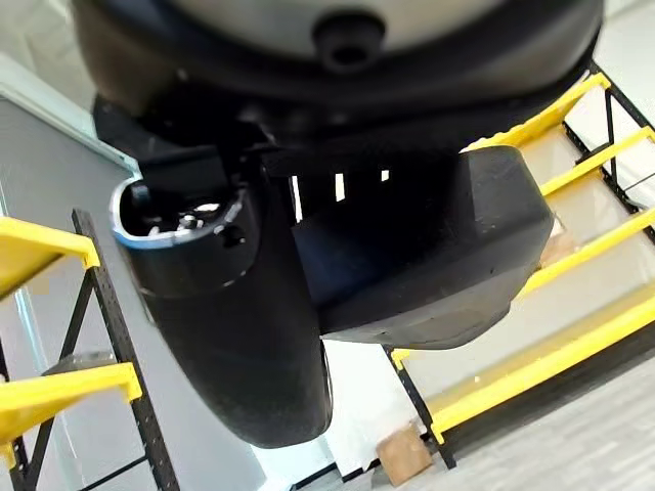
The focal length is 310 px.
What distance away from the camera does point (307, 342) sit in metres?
0.09

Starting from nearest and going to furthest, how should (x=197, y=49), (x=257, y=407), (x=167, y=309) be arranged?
(x=197, y=49) < (x=167, y=309) < (x=257, y=407)

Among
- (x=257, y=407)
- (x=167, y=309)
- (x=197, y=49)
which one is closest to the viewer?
(x=197, y=49)

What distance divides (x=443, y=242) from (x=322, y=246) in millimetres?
37

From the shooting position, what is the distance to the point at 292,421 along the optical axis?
9.7cm

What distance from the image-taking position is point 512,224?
3.39 inches

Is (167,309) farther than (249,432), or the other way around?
(249,432)

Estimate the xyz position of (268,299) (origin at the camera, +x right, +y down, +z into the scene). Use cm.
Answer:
(-1.4, 1.0, 7.2)

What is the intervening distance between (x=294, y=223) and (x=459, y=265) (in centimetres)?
5.7

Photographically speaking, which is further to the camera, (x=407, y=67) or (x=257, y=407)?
(x=257, y=407)

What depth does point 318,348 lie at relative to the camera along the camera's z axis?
91 millimetres

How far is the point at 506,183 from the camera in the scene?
93mm

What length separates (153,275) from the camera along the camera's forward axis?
0.06 meters

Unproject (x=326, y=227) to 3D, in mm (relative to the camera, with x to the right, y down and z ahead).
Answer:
(0, -9, 103)

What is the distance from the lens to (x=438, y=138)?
0.06m

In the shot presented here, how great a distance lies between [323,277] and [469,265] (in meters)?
0.04

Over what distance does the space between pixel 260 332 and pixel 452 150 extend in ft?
0.20

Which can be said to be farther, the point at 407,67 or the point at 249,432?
the point at 249,432

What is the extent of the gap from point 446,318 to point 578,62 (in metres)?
0.08

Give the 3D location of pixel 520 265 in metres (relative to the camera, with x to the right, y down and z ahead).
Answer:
(0.059, 0.003, 0.093)

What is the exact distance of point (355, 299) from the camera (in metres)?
0.10

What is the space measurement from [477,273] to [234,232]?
0.07 meters

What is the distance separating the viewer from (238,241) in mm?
61
